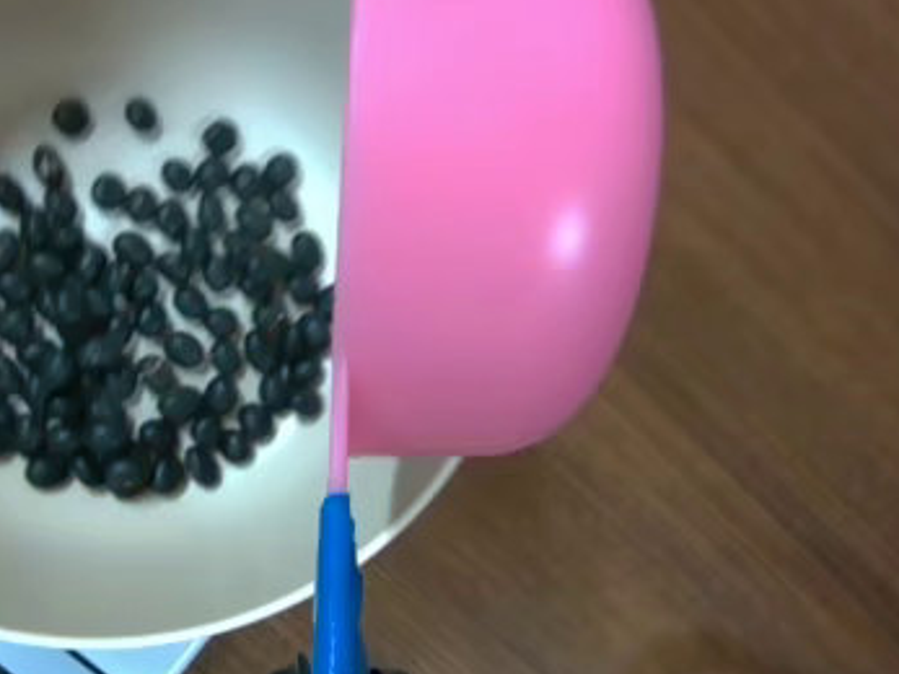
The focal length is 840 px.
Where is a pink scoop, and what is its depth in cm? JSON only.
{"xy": [501, 136], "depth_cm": 9.0}
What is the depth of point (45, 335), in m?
0.221
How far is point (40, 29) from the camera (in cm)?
21.3
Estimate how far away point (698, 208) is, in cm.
30.8
